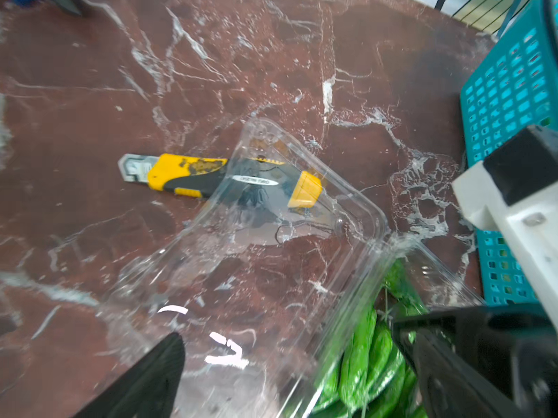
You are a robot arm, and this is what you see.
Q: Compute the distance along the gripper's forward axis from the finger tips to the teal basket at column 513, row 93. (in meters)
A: 0.170 m
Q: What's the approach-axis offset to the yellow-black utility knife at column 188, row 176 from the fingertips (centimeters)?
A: 10.7 cm
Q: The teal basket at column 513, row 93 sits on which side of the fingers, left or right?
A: right
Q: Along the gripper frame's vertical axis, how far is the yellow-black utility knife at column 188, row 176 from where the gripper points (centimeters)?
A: 2.8 cm up
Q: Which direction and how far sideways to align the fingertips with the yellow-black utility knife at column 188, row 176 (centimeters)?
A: 8.3 cm to the left
